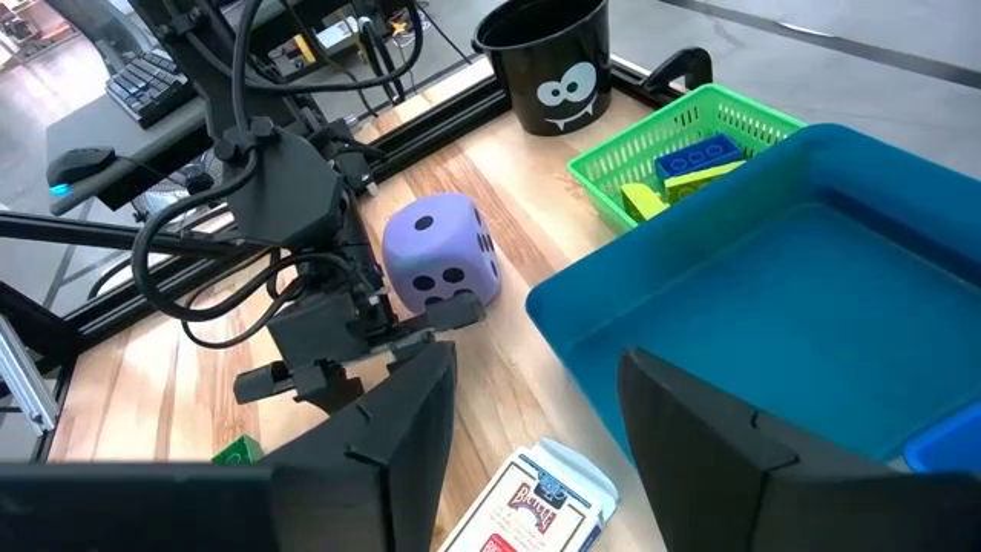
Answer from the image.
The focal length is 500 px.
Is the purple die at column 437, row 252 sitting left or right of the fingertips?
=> left
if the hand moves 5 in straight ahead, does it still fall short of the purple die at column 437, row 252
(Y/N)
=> Y
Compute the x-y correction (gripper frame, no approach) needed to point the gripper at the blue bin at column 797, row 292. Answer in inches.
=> 7.9 in to the right, then 2.9 in down
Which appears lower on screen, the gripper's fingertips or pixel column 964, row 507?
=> pixel column 964, row 507
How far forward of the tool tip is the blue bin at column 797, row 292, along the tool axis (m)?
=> 0.221 m
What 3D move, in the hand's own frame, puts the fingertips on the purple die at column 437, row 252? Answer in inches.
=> 2.0 in to the left, then 2.3 in down, then 10.5 in forward
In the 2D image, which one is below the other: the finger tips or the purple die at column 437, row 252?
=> the finger tips
